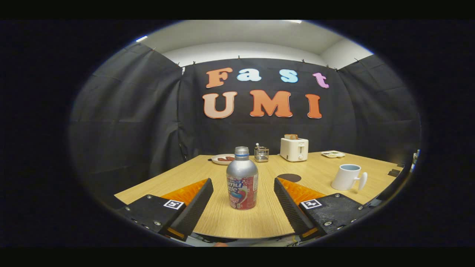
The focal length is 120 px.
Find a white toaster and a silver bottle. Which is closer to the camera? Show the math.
White toaster: at (294, 149), depth ≈ 62.2 cm
Silver bottle: at (242, 178), depth ≈ 22.3 cm
Compare the depths: 22.3 < 62.2
Answer: silver bottle
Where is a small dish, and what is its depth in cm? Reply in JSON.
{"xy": [333, 154], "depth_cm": 65.6}
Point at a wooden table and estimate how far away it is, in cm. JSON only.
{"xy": [223, 222], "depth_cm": 18.8}
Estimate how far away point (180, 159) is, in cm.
94.4
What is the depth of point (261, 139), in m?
0.938
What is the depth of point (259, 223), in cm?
17.9
